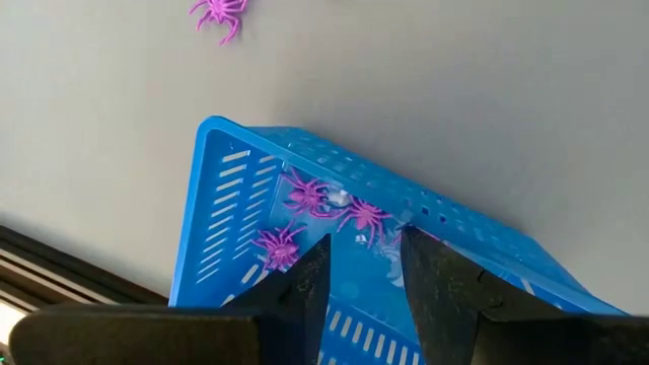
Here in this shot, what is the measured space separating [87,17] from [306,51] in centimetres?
13.3

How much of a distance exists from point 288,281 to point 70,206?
0.883 feet

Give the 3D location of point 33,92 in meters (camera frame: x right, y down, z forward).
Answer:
(-0.198, -0.063, 0.219)

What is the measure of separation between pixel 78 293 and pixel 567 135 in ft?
1.164

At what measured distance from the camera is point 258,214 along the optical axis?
181 mm

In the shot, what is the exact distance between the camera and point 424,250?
0.278ft

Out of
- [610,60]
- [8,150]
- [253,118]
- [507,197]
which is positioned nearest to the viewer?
[610,60]

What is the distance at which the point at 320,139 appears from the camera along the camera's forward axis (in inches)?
6.34

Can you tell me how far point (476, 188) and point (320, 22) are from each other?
0.103 m

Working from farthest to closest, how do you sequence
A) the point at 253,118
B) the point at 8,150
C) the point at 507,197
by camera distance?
the point at 8,150 > the point at 253,118 > the point at 507,197

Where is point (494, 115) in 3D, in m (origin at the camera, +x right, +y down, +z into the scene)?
(0.071, -0.030, 0.138)

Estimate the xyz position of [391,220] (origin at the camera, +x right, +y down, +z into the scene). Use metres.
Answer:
(0.033, 0.018, 0.170)

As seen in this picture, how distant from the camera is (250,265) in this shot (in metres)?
0.202

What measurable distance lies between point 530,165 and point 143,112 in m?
0.209

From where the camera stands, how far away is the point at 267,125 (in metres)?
0.173

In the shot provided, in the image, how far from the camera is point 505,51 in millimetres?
129

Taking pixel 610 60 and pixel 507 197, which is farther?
pixel 507 197

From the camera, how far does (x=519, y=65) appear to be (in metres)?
0.129

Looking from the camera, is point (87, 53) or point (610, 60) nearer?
point (610, 60)

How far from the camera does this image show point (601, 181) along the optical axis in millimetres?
136

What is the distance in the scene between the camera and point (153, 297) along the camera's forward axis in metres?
0.259

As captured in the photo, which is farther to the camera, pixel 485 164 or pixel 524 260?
pixel 485 164

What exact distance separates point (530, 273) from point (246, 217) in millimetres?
128
